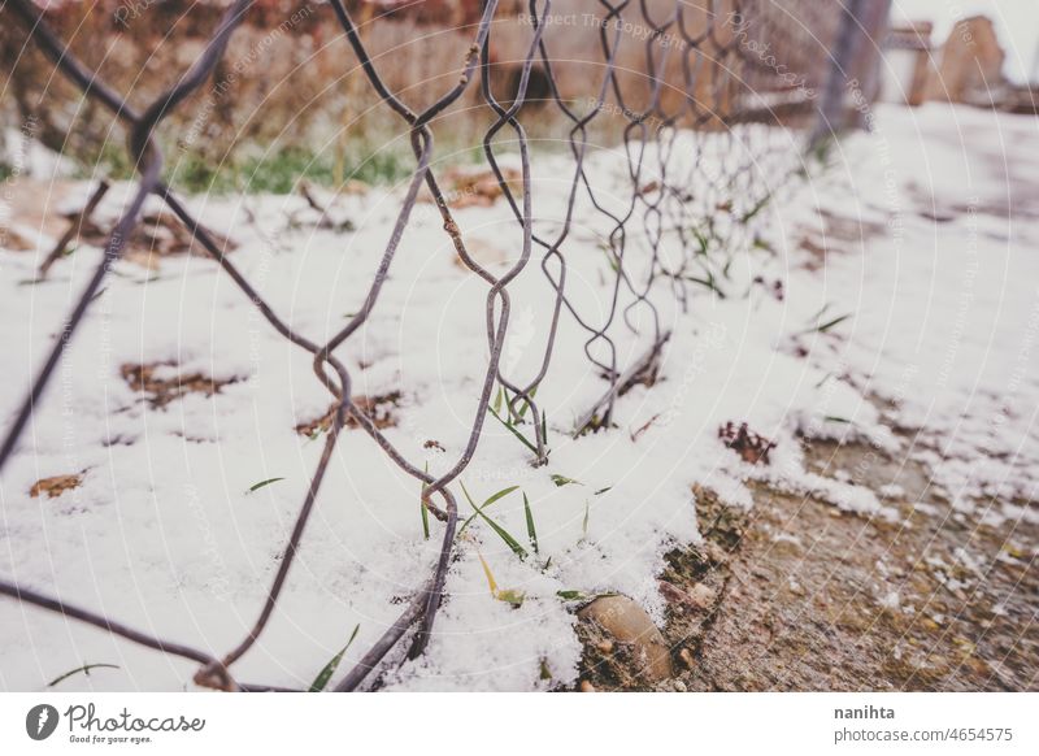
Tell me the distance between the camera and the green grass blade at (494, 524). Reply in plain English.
Roughly 14.7 in.
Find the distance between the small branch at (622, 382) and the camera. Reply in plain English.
Somewhere near 20.0 in.
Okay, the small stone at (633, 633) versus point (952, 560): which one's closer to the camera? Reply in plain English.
The small stone at (633, 633), it seems.
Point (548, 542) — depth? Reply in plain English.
15.1 in from the camera.
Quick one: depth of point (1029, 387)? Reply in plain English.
Its depth is about 25.3 in.
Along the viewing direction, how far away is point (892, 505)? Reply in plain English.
Estimated at 19.3 in.
